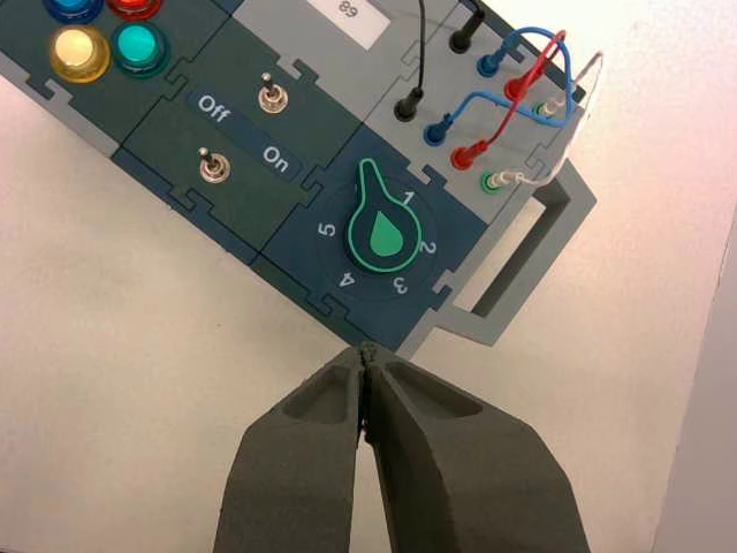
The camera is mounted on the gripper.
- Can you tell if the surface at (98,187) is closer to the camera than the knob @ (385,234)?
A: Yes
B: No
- B
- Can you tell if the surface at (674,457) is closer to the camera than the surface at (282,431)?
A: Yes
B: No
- B
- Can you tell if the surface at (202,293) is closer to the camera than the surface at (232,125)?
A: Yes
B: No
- B
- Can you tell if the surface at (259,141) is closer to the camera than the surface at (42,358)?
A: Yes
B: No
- A
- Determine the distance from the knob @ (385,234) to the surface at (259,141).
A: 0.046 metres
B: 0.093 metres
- B
